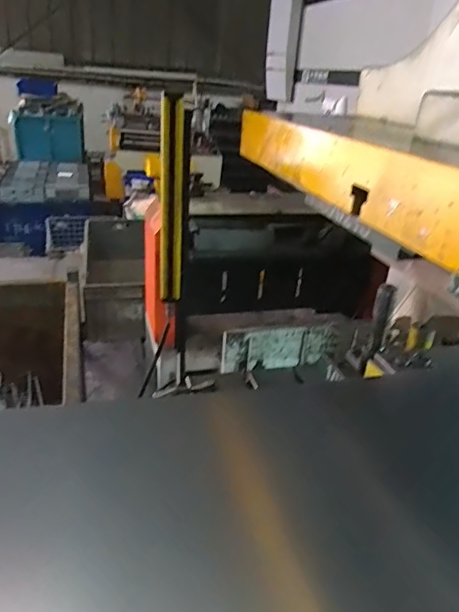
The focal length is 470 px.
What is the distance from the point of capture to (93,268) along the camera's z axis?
9.133 ft

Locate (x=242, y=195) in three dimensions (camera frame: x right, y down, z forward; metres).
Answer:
(0.046, -0.387, 1.630)

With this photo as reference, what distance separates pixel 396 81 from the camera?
83.9cm

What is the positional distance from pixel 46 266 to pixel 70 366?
130.2cm

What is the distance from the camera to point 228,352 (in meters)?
1.35

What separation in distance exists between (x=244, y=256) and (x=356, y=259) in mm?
387

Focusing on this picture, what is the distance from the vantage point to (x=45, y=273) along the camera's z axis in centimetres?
255.1

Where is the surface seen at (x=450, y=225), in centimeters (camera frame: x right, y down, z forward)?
(20.1, -7.3, 42.5)

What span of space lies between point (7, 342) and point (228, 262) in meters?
1.09

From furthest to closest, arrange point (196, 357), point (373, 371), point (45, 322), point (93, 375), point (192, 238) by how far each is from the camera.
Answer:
1. point (93, 375)
2. point (45, 322)
3. point (196, 357)
4. point (192, 238)
5. point (373, 371)

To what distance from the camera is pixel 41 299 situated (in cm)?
194.2

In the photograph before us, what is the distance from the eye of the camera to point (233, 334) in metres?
1.35

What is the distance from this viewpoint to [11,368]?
2.02m

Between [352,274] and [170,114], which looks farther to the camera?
[352,274]

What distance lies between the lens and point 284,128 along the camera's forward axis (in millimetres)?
763

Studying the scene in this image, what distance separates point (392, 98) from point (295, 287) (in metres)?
0.81

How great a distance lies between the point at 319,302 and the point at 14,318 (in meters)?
1.24

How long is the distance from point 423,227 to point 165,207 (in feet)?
2.65

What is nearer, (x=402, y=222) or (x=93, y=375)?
(x=402, y=222)

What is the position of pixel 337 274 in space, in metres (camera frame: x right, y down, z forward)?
(0.370, -0.109, 1.595)

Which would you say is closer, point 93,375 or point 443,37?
point 443,37

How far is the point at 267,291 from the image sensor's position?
62.02 inches

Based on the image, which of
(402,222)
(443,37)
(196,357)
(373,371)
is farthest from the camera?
(196,357)
